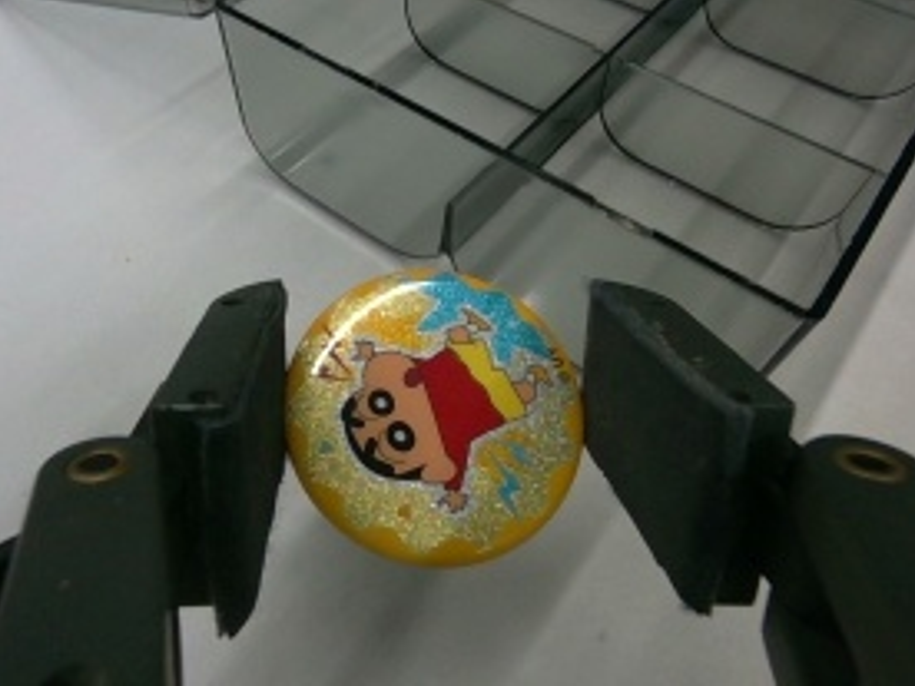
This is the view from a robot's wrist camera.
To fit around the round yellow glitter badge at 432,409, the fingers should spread 3.7 cm.
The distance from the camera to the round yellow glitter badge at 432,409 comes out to 8.8 cm.
